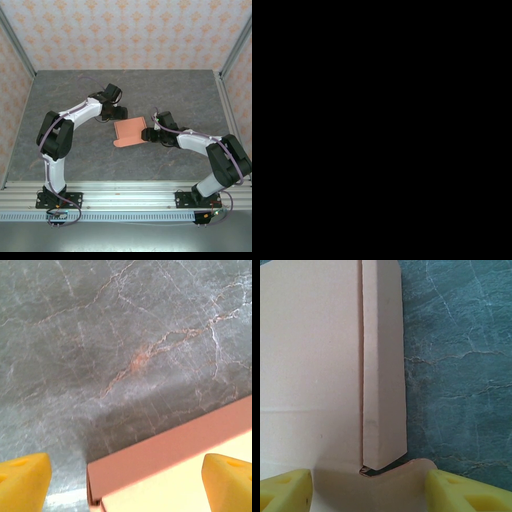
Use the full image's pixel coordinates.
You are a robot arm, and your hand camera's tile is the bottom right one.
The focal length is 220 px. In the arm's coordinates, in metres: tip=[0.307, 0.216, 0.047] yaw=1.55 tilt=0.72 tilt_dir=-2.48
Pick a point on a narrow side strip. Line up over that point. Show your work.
Narrow side strip: at (382, 374)
Going straight down, the gripper lands at: (368, 479)
Error right in the image ≈ 0.007 m
Error up in the image ≈ 0.044 m
Image right, in the arm's axes = (cos(yaw), sin(yaw)) = (cos(1.55), sin(1.55)) = (0.021, 1.000)
Image up, in the arm's axes = (-sin(yaw), cos(yaw)) = (-1.000, 0.021)
Move = error right * image right + error up * image up = 0.007 * (0.021, 1.000) + 0.044 * (-1.000, 0.021) = (-0.044, 0.008) m
Goal = tip + move = (0.307, 0.216) + (-0.044, 0.008) = (0.263, 0.224) m
Distance to move = sqrt((-0.044)^2 + 0.008^2) = 0.045 m
Lined up before the move (within 0.02 m)? 0.045 >= 0.02, so no
